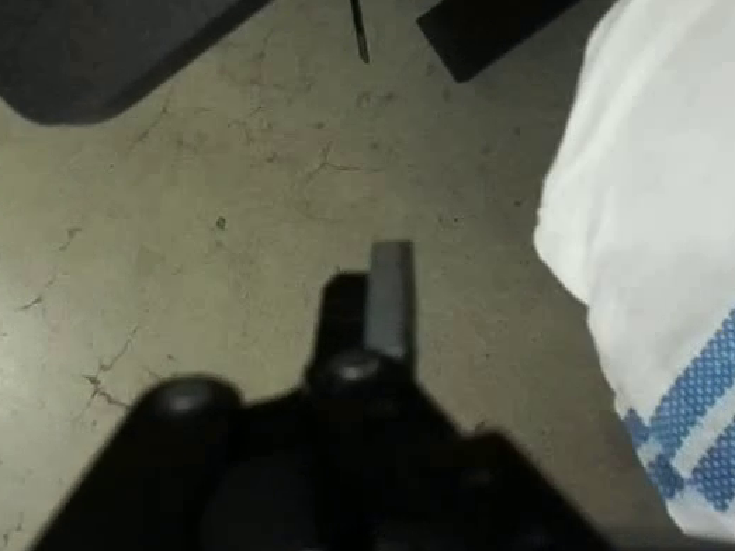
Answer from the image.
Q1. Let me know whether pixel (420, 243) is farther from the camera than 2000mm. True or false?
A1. False.

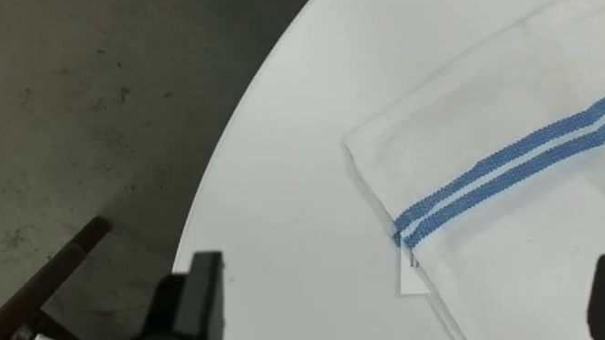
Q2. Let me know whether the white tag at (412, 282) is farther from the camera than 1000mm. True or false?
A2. False.

